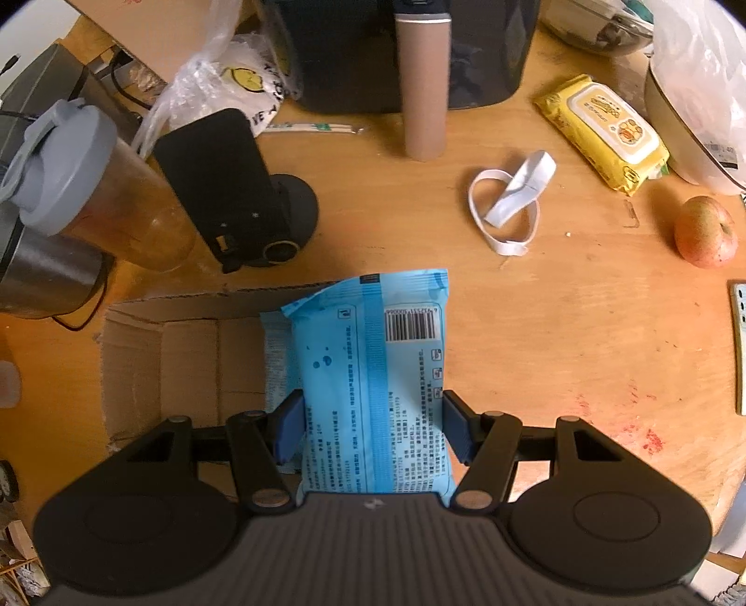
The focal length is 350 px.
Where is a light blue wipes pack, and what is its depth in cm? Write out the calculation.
Position in the image: (373, 354)
Opposite edges: (302, 389), (442, 385)
Span in pixels = sqrt((442 - 302)^2 + (389 - 385)^2) = 140 px
Real span: about 5.4 cm
Depth = focal length * real span / span in pixels = 350 * 5.4 / 140 = 13.5 cm
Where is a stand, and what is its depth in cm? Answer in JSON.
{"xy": [224, 186], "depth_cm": 19.7}
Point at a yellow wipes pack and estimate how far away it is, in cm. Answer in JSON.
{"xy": [601, 130], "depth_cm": 24.3}
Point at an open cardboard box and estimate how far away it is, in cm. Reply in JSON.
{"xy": [186, 364], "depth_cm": 27.2}
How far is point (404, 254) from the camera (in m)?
0.277
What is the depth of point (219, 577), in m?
0.035
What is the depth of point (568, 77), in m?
0.300
